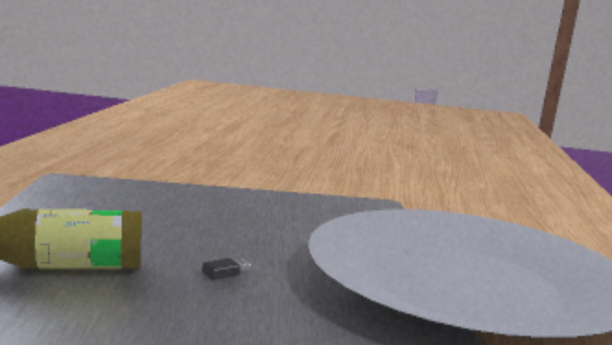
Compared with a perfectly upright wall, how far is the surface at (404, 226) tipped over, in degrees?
About 68 degrees.

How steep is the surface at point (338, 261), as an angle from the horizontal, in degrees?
About 23 degrees.

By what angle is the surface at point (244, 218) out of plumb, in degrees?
About 90 degrees.

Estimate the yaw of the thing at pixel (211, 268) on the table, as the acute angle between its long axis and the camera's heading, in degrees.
About 51 degrees.

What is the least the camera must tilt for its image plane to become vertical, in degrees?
About 14 degrees.

